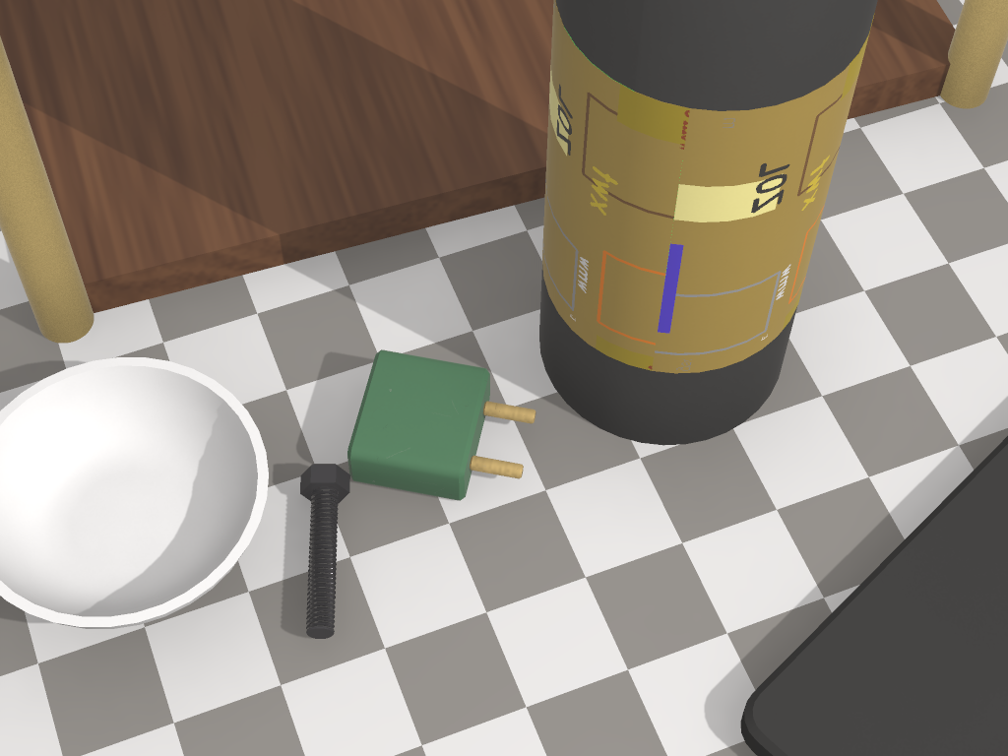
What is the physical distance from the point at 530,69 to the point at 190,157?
0.12 m

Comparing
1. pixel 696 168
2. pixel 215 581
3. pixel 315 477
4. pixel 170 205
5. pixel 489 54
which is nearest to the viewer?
pixel 696 168

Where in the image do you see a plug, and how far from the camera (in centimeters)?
[426, 426], 50.3 centimeters

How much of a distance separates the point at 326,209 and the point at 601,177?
0.468 feet

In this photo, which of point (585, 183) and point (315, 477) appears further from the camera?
point (315, 477)

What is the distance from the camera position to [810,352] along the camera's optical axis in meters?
0.54

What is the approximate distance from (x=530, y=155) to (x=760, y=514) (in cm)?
14.0

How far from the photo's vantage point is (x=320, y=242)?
0.55 meters

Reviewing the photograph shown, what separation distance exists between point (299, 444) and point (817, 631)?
161 mm

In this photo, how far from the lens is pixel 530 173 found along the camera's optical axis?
558 millimetres

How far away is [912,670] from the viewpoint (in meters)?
0.47

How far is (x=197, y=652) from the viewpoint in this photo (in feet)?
1.59

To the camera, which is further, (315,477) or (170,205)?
(170,205)

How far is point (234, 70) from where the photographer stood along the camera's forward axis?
1.899ft

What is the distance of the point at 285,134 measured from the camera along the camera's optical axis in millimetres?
564

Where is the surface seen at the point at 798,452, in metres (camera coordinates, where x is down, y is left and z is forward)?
(0.022, -0.088, 0.520)

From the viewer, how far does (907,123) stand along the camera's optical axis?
1.933ft

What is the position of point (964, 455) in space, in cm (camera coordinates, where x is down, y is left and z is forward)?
(2.3, -13.7, 52.0)
